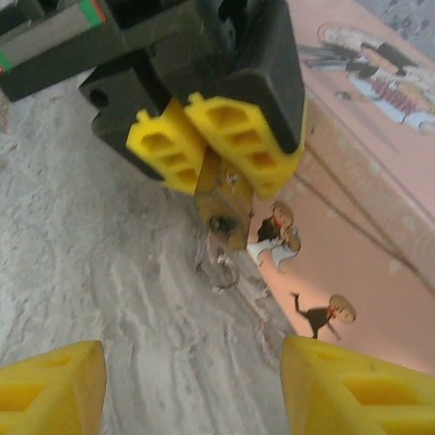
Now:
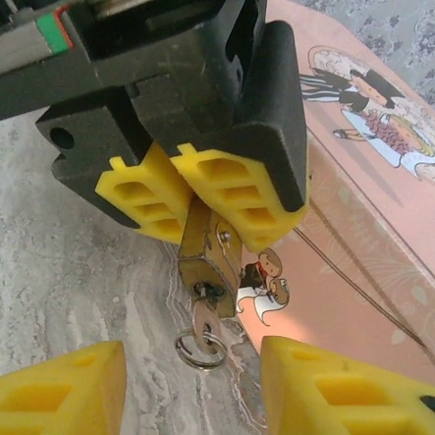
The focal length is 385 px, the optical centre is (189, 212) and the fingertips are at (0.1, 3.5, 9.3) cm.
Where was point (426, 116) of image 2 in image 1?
out of view
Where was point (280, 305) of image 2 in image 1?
[293, 253]
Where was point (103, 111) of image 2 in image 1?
[130, 72]
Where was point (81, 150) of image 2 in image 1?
[114, 108]
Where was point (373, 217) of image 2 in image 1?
[367, 160]
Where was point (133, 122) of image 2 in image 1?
[153, 80]
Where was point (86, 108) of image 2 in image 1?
[117, 71]
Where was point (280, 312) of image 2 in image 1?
[293, 259]
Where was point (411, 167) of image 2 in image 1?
[416, 124]
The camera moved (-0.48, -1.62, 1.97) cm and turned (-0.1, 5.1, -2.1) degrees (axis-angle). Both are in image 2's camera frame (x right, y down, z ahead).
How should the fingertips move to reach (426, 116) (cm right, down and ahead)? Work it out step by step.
Match in image 1: out of view, so can't triangulate
Estimated depth ≈ 23.4 cm
Right of the camera ≈ 14.6 cm
Down from the camera ≈ -5.9 cm
From the fingertips = (right, down, depth) − fingertips = (14.6, -5.9, 23.4) − (0.1, 3.5, 9.3) = (14.5, -9.4, 14.1) cm
Between the fingers? no
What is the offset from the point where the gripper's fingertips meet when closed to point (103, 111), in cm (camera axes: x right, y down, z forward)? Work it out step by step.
Match in image 1: (130, 72)
Lens distortion: small
With the camera's turn undone = (130, 72) rotated by (0.1, -5.1, 2.1) degrees = (100, 66)
Shift in y = 66 − 111 = -45 px
Pixels from centre = 66 − 212 = -146 px
Depth = (focal length × move down − pixels from centre × move ahead) / shift = (385 × (-1.62) − (-146) × 1.97) / (-45) = (-623.7 − (-287.62)) / (-45) = -336.08 / (-45) = 7.5 cm
Right of the camera = (x − centre x) × depth / focal length = (103 − 189) × 7.5 / 385 = -1.7 cm
Down from the camera = (y − centre y) × depth / focal length = (111 − 212) × 7.5 / 385 = -2.0 cm
From the fingertips = (right, down, depth) − fingertips = (-1.7, -2.0, 7.5) − (0.1, 3.5, 9.3) = (-1.8, -5.5, -1.8) cm
Between the fingers? no
